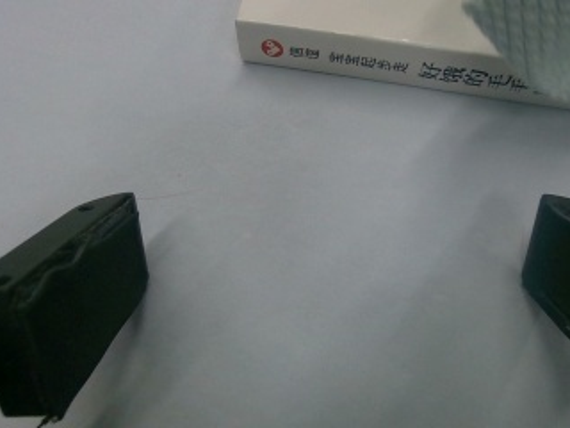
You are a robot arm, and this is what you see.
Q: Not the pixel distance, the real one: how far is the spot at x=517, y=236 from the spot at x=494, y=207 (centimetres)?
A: 0.9
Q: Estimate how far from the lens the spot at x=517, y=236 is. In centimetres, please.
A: 9.7
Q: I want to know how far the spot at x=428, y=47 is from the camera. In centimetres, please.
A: 10.3
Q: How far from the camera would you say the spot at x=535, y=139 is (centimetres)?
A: 10.8
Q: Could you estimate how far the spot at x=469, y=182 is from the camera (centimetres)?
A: 10.4
